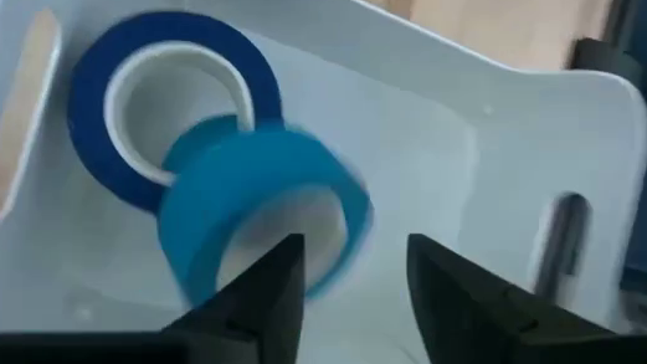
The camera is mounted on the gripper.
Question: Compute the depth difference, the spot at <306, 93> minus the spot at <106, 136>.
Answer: 6.9 centimeters farther.

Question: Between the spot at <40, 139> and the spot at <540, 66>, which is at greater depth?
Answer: It's the spot at <540, 66>.

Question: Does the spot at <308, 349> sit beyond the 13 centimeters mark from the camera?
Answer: Yes.

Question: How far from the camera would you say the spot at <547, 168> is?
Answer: Maybe 17.4 centimeters.

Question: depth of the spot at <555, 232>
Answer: It's 24.4 centimeters away.

